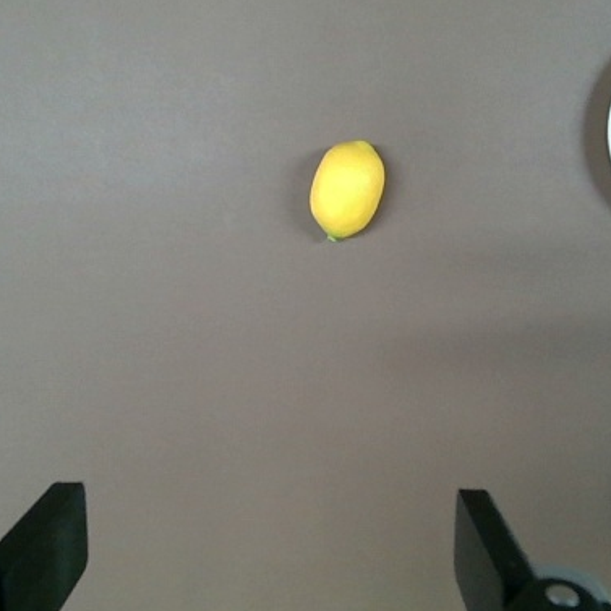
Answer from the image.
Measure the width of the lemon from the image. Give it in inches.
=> About 2.3 in
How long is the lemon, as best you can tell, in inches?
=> About 3.5 in
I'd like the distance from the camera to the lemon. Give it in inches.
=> About 21.2 in
